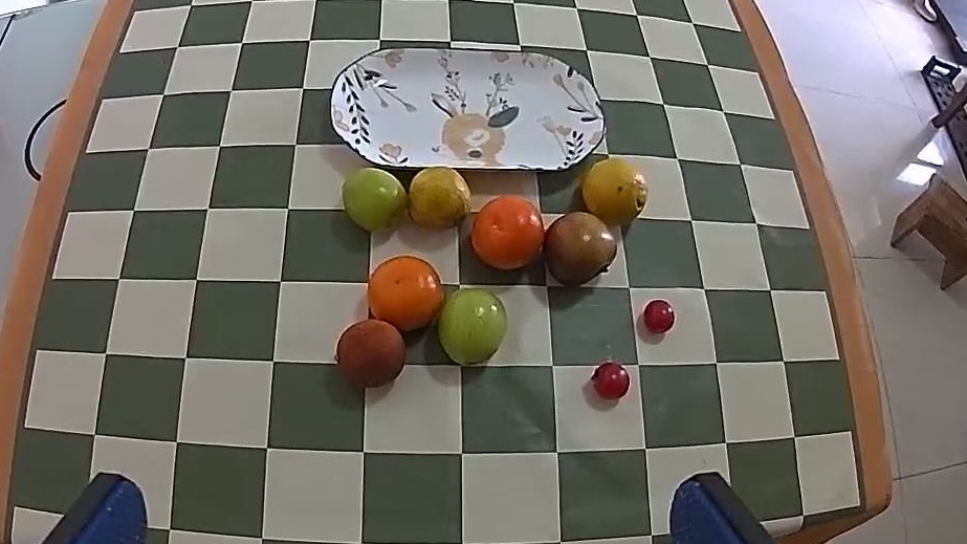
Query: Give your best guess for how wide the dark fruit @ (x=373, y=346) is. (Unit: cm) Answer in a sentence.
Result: The dark fruit @ (x=373, y=346) has a width of 5.4 centimeters.
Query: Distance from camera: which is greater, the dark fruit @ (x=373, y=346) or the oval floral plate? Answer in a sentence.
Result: Checking the dark fruit @ (x=373, y=346) against the oval floral plate, the farther from the camera turns out to be the oval floral plate.
